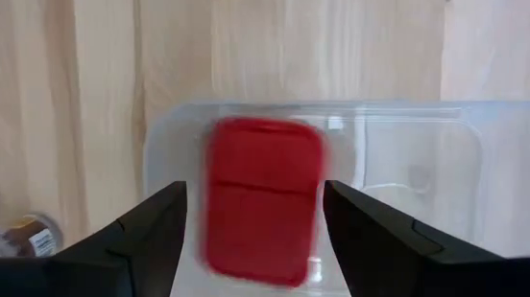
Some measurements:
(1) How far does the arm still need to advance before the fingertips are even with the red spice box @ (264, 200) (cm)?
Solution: 0.8 cm
